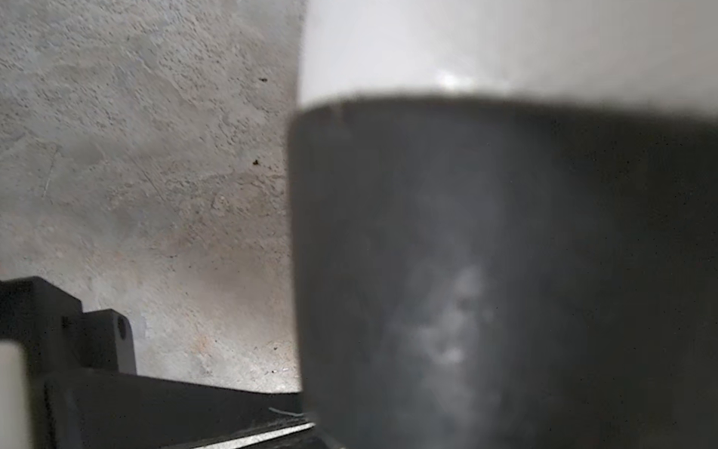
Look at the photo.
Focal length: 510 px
Prompt: If I'm looking through this camera, how far away is point (131,29) in centimetres? Round it. Say it as you would aloud.
Response: Twenty-nine centimetres

Prompt: ok so point (100,401) and point (255,16), which one is further away from the camera in this shot
Response: Point (255,16)

Prompt: Estimate the distance between the camera and point (272,314). I need it in centimetres. Round it. Say it as you would aloud.
Response: Twenty-six centimetres

Prompt: I need the actual distance from point (272,314) to point (100,401), not the on-screen one. I need it in centimetres. Round it. Say it as you would aloud.
Response: Fourteen centimetres

Prompt: Say the depth of point (280,235). I need it in centimetres. Round it. Say it as you would aloud.
Response: Twenty-seven centimetres

Prompt: Camera distance of point (277,44) in centimetres? Round it. Say it as you would aloud.
Response: Twenty-seven centimetres

Prompt: How far does the camera sit from point (230,21) in centimetres? Round it. Say it as you would aloud.
Response: Twenty-eight centimetres

